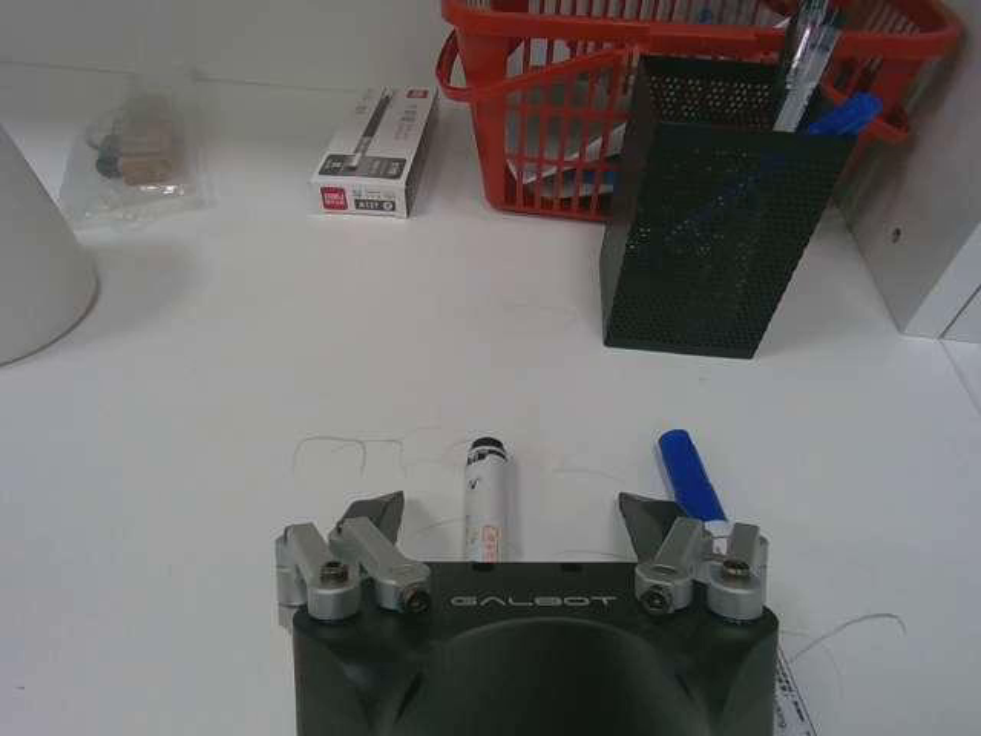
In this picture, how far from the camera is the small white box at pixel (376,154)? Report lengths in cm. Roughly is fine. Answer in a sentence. Looking through the camera, the small white box at pixel (376,154) is about 37 cm away.
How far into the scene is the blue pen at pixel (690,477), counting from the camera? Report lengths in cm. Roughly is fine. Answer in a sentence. The camera is separated from the blue pen at pixel (690,477) by 22 cm.
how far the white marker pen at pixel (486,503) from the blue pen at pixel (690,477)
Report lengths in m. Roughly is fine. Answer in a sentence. Going straight from the white marker pen at pixel (486,503) to the blue pen at pixel (690,477) covers 0.08 m.
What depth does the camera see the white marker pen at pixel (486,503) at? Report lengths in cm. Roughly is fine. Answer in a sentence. Seen from the camera, the white marker pen at pixel (486,503) lies at a depth of 21 cm.
